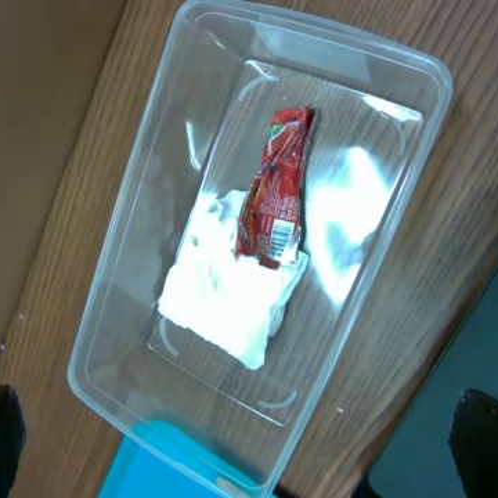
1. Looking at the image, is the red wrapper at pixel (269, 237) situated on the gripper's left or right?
right
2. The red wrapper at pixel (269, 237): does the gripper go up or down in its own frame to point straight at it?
down
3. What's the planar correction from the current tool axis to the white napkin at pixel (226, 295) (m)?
left by 0.010 m / down by 0.128 m
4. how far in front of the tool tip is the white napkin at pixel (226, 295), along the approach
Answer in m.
about 0.265 m
